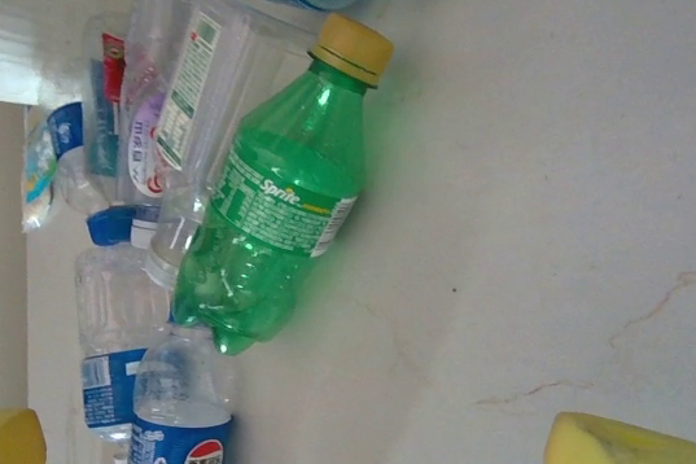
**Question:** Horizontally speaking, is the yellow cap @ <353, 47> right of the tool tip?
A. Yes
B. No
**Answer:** A. Yes

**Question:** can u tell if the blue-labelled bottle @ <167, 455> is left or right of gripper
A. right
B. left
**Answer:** B. left

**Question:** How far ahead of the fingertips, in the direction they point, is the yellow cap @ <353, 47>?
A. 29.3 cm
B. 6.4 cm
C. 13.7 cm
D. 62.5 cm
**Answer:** C. 13.7 cm

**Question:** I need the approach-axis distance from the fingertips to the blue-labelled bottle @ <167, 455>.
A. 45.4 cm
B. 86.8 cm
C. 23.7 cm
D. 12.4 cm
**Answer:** D. 12.4 cm

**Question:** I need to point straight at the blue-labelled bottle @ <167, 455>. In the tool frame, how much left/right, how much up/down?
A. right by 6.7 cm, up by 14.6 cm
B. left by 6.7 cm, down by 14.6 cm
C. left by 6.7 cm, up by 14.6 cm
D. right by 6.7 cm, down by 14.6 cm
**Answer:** B. left by 6.7 cm, down by 14.6 cm

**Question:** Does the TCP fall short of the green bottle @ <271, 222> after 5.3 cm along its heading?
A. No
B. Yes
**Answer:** B. Yes

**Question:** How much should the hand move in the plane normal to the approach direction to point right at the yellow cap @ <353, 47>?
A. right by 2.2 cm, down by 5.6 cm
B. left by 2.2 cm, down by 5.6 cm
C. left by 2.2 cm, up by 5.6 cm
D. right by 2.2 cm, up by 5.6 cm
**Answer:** D. right by 2.2 cm, up by 5.6 cm

